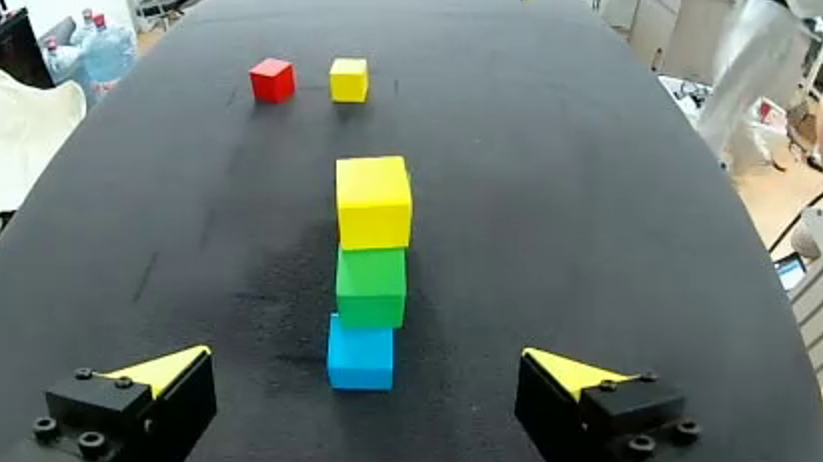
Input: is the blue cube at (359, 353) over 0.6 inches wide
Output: Yes.
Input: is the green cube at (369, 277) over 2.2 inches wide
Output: No.
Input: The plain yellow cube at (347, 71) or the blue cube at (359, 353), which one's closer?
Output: The blue cube.
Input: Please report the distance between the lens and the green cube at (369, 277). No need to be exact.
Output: 7 inches.
